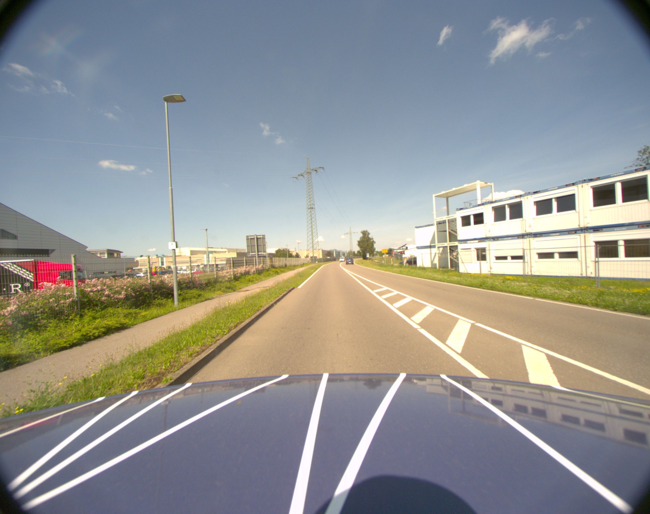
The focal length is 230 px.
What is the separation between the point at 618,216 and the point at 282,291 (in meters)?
17.7

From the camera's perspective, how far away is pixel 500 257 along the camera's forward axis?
17.7m

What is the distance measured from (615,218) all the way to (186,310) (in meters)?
21.1

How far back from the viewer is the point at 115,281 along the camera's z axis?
299 inches

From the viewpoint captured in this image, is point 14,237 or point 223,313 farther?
point 14,237

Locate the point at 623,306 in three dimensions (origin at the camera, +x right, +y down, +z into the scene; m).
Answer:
(7.43, 1.16, 5.71)

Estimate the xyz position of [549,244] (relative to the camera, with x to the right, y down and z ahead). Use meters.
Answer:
(14.00, -0.92, 14.34)

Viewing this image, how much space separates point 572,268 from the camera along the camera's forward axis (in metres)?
13.5

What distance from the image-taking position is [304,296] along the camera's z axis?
10.2m

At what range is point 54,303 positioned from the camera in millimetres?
5985

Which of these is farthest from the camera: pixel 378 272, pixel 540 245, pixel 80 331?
pixel 378 272

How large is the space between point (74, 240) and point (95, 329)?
3225 inches

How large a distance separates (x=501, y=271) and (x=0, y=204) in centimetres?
8815

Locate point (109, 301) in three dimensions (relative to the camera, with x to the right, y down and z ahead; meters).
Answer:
(-6.70, 1.28, 7.04)

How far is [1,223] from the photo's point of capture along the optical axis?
158ft

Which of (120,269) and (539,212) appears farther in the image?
(539,212)

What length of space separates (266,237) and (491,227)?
2119cm

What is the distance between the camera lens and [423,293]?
9.93m

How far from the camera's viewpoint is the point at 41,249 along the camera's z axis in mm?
54003

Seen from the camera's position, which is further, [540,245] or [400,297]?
[540,245]

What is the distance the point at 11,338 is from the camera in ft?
16.0

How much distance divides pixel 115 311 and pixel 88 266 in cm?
170

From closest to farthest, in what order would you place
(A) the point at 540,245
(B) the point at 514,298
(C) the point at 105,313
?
1. (C) the point at 105,313
2. (B) the point at 514,298
3. (A) the point at 540,245
